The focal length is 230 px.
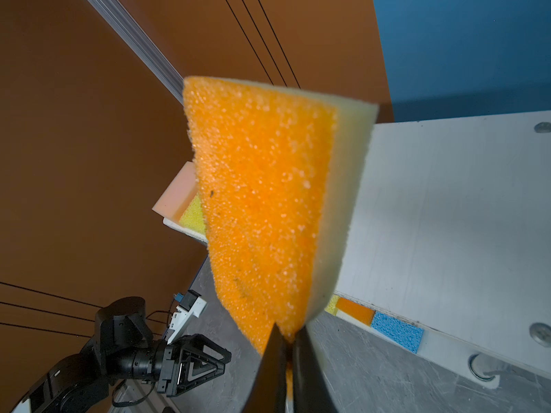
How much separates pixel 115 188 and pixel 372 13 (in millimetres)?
733

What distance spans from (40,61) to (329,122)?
2.585ft

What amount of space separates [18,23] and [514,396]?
1118mm

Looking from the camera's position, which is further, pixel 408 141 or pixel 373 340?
pixel 373 340

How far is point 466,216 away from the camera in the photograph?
0.595 ft

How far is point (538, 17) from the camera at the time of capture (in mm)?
285

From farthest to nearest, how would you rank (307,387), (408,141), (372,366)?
1. (372,366)
2. (408,141)
3. (307,387)

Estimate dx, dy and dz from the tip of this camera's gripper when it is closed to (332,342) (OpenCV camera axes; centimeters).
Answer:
(12.1, 22.8, 41.0)

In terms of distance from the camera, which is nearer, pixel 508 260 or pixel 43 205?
pixel 508 260

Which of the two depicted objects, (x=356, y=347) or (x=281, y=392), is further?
(x=356, y=347)

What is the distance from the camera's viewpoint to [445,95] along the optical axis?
1.375ft

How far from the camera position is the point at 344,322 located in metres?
0.512

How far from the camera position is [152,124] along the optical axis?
732mm

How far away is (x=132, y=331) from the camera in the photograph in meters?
0.414

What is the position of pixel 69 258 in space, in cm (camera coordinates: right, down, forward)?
(-52.6, 12.3, 63.2)

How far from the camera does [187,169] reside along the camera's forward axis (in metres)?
0.419

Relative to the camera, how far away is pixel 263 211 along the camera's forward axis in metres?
0.074

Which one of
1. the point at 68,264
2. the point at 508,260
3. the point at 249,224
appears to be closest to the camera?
the point at 249,224

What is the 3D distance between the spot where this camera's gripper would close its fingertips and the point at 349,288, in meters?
0.125

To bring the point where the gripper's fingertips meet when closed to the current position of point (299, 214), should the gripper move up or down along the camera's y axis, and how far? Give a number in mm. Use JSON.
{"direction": "up", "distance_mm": 46}

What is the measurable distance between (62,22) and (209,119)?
0.765m

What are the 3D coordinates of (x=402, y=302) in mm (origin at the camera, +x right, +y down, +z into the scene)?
(100, 70, 178)

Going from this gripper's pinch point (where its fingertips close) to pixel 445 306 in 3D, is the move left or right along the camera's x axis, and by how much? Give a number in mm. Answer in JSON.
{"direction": "right", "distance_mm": 118}

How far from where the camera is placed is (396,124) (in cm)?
26.6

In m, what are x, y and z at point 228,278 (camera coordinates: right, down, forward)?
(-0.023, 0.033, 0.117)

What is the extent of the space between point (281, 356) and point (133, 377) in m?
0.482

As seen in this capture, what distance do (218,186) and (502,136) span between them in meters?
0.256
